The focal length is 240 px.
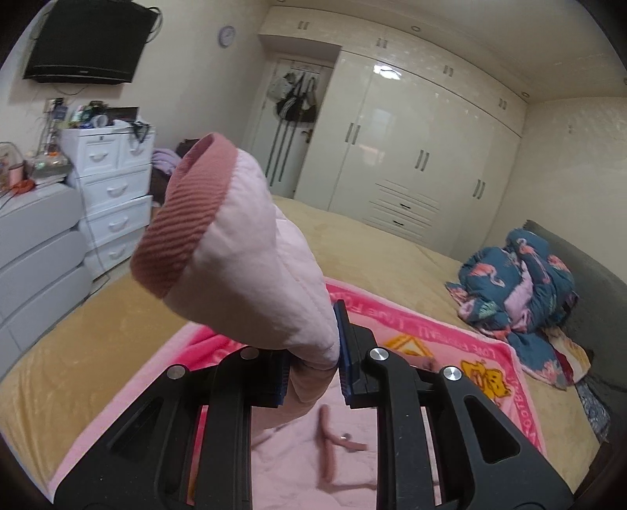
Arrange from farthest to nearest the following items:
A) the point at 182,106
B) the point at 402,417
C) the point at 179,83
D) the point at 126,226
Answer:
1. the point at 182,106
2. the point at 179,83
3. the point at 126,226
4. the point at 402,417

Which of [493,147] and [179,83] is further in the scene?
[493,147]

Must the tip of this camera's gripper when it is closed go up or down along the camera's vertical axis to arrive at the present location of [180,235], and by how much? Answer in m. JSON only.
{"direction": "up", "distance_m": 0.037}

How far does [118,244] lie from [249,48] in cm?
251.0

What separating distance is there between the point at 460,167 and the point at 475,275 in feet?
6.00

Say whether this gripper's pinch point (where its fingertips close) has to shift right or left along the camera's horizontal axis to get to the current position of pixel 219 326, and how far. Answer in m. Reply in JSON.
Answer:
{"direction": "left", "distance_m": 0.022}

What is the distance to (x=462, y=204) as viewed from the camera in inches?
95.30

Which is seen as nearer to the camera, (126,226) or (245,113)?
(126,226)

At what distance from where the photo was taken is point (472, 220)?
2462 mm

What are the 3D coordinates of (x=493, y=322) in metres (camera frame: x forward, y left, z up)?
(0.799, -0.781, -0.316)

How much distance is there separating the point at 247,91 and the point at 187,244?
10.860 feet

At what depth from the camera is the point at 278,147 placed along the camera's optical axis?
307.1cm

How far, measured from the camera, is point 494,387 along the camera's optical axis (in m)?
0.50

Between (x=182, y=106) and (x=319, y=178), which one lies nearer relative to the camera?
(x=182, y=106)

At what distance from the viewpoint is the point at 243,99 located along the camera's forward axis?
252.1cm

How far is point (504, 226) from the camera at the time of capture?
219.2 cm

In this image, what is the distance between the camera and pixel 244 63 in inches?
82.49

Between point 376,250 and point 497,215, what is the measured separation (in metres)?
2.28

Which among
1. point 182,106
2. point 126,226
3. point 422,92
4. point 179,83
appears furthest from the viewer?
point 422,92

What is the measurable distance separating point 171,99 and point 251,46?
1.40 metres

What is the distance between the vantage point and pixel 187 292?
43 millimetres

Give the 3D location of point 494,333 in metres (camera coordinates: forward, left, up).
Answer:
(0.770, -0.772, -0.357)

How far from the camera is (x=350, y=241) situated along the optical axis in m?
1.32

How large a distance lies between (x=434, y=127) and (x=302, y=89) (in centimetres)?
174.0

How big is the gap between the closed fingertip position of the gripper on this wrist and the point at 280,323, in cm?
7.7

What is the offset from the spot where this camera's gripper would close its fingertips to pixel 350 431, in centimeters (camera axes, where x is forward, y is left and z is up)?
(17.9, -6.1, -26.3)

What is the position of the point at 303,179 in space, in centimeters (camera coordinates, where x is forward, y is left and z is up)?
(259.6, 10.4, 76.9)
